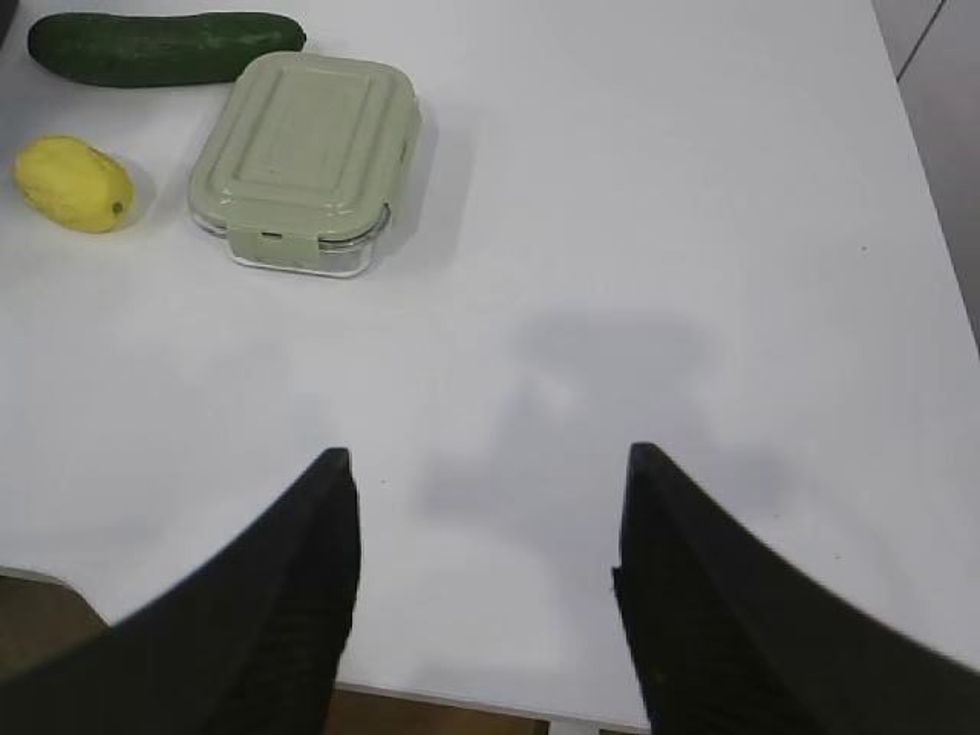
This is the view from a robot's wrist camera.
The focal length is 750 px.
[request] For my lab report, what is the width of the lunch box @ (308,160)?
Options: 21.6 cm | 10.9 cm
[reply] 10.9 cm
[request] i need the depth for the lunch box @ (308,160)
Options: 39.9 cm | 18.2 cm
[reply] 39.9 cm
